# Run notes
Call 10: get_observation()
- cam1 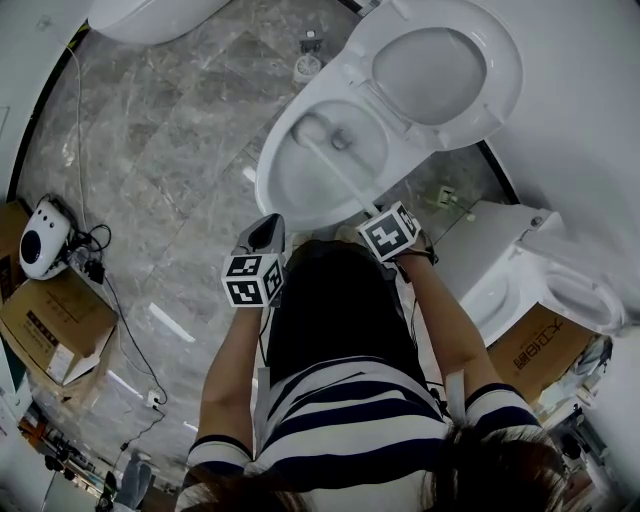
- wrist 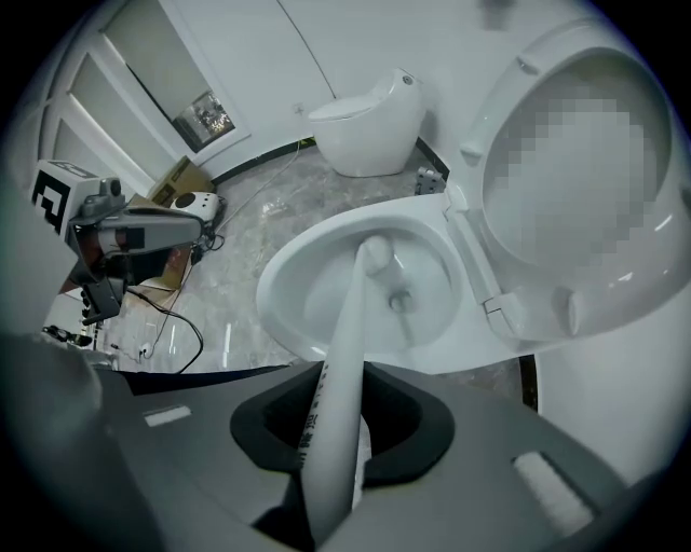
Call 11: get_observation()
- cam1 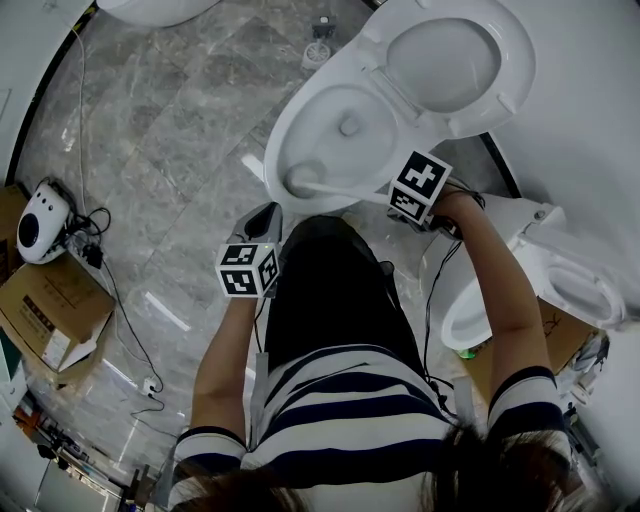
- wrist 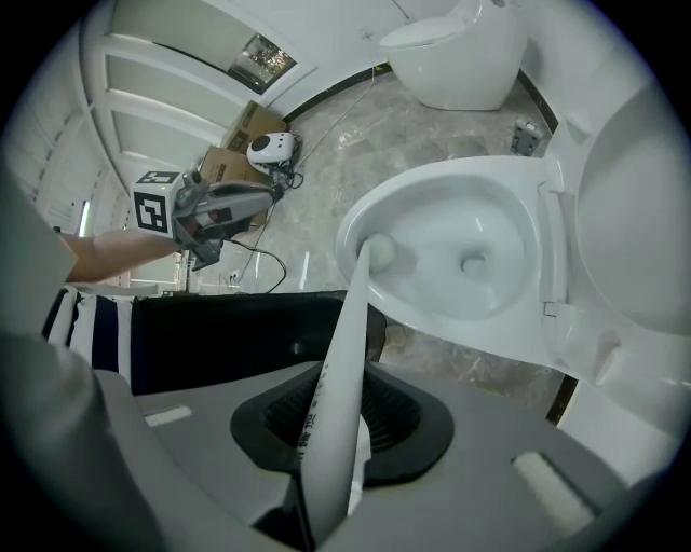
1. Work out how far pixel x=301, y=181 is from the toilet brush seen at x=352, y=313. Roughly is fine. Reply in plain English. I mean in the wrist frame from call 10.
My estimate is 1309 mm.
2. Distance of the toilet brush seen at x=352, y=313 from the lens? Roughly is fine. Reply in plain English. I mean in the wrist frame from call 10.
131 mm, roughly.
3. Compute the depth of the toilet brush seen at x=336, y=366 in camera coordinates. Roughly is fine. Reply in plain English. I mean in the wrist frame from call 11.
The depth is 90 mm.
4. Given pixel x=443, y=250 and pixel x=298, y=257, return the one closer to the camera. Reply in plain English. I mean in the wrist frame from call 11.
pixel x=443, y=250
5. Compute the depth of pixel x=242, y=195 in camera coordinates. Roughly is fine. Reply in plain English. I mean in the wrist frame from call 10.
Looks like 1250 mm.
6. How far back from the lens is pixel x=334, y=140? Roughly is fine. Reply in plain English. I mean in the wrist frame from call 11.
That's 1004 mm.
